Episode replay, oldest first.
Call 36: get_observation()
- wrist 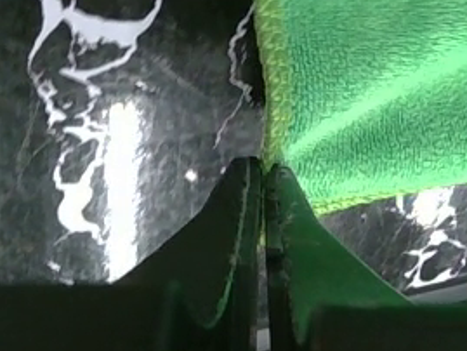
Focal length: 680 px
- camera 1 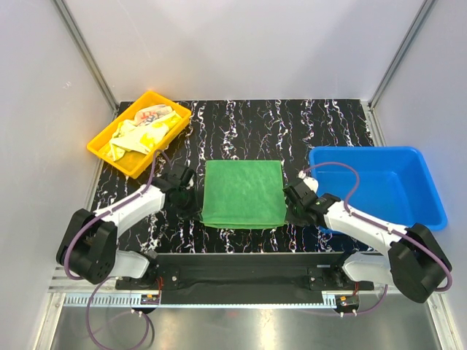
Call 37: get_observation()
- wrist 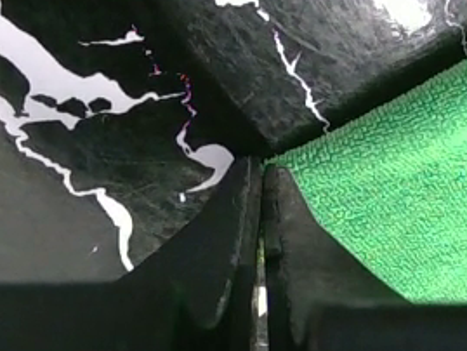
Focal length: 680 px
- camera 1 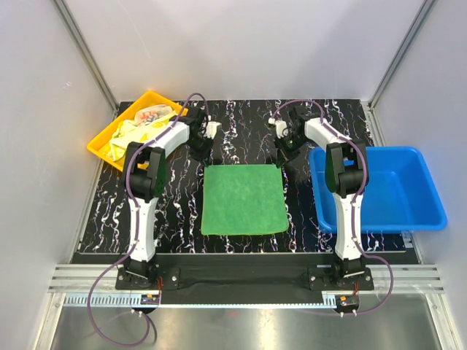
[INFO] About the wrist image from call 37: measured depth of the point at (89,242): 16 cm
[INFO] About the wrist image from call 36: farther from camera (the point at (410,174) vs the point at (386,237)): the point at (386,237)
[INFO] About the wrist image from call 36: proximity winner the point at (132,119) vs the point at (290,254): the point at (290,254)
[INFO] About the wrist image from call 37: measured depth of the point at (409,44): 14 cm
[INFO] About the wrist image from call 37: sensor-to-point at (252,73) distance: 14 cm
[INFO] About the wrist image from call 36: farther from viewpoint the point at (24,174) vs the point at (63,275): the point at (63,275)
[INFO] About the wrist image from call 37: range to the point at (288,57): 14 cm
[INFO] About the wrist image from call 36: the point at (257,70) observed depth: 17 cm
